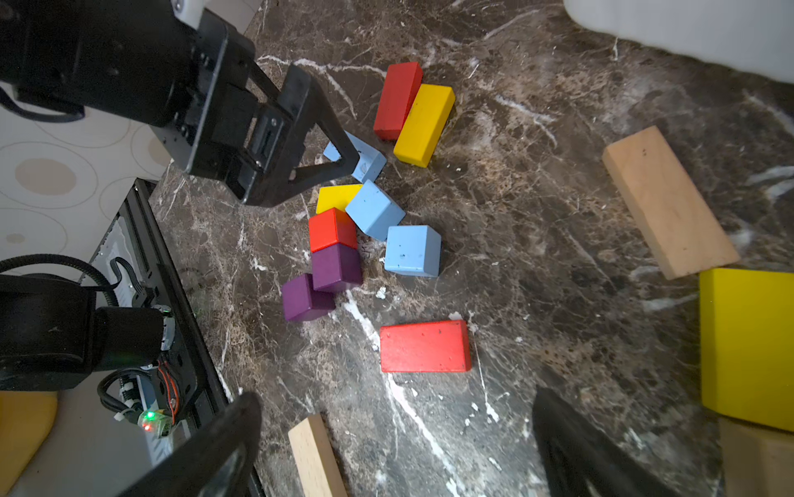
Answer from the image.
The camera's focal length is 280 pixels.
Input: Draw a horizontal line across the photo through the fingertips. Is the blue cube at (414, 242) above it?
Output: Yes.
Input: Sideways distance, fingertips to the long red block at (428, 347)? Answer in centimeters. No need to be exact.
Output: 2 cm to the right to line up with the long red block at (428, 347).
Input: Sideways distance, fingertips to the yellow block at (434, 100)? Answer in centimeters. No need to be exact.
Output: 3 cm to the right to line up with the yellow block at (434, 100).
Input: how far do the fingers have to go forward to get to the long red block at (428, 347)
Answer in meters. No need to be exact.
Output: Something like 0.07 m.
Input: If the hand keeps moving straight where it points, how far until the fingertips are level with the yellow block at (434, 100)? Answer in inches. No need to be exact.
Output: About 7 in, forward only.
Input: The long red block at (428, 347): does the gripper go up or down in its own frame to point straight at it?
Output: In the gripper's frame, pointing straight at the long red block at (428, 347) requires the gripper to move down.
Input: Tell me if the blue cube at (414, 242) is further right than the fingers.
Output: Yes.
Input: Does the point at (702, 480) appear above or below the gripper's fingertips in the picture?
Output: The point at (702, 480) appears below the gripper's fingertips in the picture.
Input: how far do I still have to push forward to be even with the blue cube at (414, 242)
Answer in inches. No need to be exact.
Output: 4 in along the approach axis.
